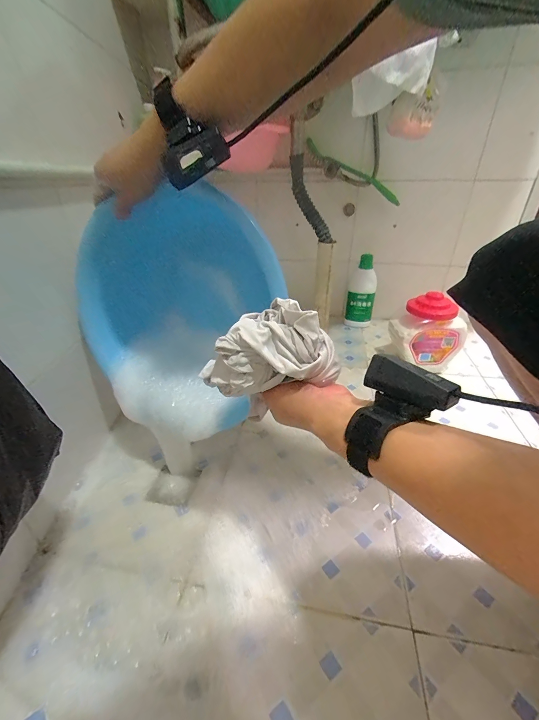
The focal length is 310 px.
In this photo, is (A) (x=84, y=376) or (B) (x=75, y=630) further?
(A) (x=84, y=376)

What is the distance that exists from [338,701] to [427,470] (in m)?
0.315

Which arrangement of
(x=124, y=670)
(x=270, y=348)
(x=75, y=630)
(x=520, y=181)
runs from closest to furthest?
(x=270, y=348) → (x=124, y=670) → (x=75, y=630) → (x=520, y=181)

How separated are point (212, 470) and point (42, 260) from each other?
0.459 metres

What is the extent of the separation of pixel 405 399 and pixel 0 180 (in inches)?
20.88

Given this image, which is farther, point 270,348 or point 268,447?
point 268,447

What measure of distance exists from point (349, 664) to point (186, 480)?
0.351 m

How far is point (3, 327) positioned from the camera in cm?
44.9

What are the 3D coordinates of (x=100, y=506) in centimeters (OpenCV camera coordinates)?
(-28.8, 25.0, 52.1)

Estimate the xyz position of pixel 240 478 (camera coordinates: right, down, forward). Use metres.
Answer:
(-0.055, 0.224, 0.578)

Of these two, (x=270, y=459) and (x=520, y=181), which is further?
(x=520, y=181)

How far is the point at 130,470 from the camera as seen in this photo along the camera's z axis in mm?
582

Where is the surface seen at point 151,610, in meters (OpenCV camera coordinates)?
(-0.153, 0.324, 0.395)

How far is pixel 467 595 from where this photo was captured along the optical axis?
0.408 meters

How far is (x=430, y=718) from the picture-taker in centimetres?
31.5

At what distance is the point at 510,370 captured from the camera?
37.6 cm

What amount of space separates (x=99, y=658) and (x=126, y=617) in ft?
0.142

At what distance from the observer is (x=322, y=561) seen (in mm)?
446

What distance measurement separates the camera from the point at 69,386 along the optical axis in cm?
58.0

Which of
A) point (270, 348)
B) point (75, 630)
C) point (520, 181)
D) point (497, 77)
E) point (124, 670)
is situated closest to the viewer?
point (270, 348)

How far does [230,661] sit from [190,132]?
57.7cm

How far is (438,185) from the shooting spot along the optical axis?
92.6cm

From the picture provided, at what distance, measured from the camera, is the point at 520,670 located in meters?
0.343
